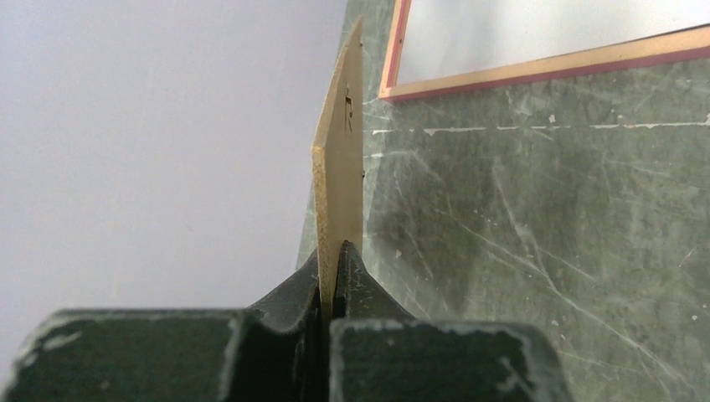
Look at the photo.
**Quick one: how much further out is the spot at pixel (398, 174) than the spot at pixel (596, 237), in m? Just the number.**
0.21

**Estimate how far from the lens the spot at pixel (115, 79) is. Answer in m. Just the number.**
0.52

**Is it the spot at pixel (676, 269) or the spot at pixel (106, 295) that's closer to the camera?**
spot at pixel (676, 269)

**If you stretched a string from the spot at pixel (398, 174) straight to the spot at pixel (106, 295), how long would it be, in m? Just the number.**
0.49

